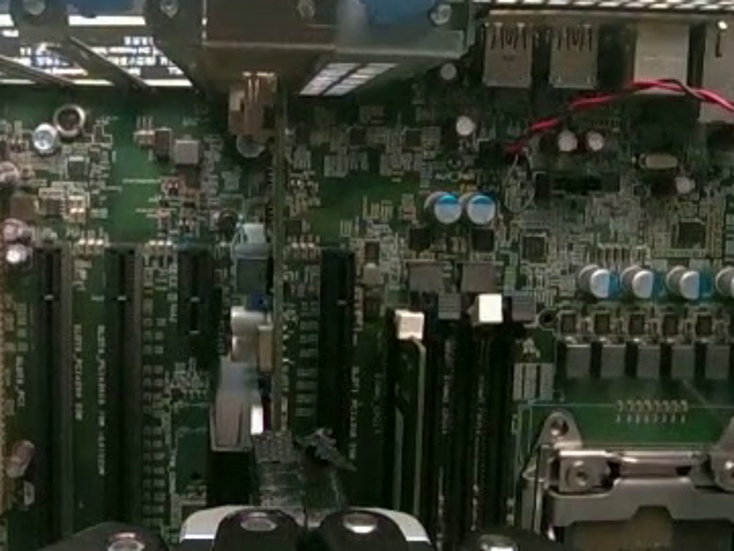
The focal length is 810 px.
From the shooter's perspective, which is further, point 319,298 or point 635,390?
point 635,390

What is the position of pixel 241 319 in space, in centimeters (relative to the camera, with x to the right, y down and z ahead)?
(-2.7, 0.9, 17.4)

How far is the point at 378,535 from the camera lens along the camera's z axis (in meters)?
0.11

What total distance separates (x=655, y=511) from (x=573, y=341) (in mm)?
57

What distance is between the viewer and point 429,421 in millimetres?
241

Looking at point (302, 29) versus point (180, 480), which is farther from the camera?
point (180, 480)

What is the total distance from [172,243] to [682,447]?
0.16 metres

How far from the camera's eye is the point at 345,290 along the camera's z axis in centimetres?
23.1

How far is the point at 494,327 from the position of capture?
236 mm

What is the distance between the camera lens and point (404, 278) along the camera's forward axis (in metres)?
0.24

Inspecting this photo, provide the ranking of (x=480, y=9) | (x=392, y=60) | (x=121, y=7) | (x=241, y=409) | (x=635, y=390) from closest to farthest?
(x=121, y=7) → (x=392, y=60) → (x=241, y=409) → (x=480, y=9) → (x=635, y=390)

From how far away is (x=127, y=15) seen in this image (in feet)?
0.37

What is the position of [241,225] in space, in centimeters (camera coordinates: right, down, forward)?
(-3.5, -1.4, 22.3)

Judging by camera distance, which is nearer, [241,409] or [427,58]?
[427,58]

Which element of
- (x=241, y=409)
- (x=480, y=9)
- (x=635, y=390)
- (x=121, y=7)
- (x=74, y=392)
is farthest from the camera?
(x=635, y=390)

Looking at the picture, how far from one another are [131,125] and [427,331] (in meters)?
0.10

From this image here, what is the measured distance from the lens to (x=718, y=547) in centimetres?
26.3

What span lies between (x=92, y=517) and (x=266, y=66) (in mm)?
155

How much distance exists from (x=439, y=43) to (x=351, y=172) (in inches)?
4.36

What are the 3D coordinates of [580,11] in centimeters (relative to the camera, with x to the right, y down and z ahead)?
(5.2, -6.5, 19.9)

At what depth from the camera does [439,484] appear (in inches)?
9.70

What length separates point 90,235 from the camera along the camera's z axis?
22.3 cm
